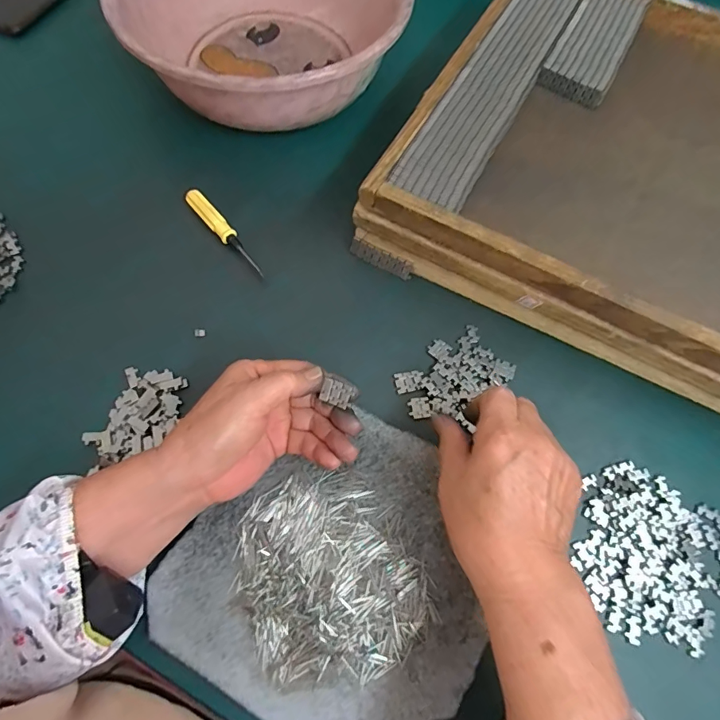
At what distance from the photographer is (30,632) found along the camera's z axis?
23.3 centimetres

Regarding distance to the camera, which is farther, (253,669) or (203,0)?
(203,0)

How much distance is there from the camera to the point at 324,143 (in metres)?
0.501

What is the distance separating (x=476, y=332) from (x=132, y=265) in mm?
317

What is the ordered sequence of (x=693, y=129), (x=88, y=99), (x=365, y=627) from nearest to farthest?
1. (x=365, y=627)
2. (x=693, y=129)
3. (x=88, y=99)

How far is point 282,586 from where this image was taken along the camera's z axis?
31.0cm

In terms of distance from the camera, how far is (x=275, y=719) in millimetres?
286

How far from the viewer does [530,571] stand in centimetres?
24.6

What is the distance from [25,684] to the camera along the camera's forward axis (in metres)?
0.235

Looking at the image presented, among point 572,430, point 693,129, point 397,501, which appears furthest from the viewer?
point 693,129

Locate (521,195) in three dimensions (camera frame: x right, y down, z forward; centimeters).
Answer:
(14.1, -14.4, 40.2)

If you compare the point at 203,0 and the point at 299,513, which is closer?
the point at 299,513

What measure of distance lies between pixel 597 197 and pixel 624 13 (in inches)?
9.08

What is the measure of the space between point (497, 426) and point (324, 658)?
186 millimetres

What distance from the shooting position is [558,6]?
1.570 ft

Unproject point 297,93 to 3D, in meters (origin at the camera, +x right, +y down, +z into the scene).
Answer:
(-0.057, -0.246, 0.421)

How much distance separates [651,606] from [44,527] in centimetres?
39.5

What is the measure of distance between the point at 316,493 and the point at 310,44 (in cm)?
53.3

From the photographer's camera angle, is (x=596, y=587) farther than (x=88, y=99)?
No

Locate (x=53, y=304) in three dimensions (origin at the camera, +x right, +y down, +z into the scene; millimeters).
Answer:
(-277, -51, 409)

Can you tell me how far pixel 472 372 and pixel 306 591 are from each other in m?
0.211

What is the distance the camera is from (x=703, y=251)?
1.269 feet

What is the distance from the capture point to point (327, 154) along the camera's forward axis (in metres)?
0.493
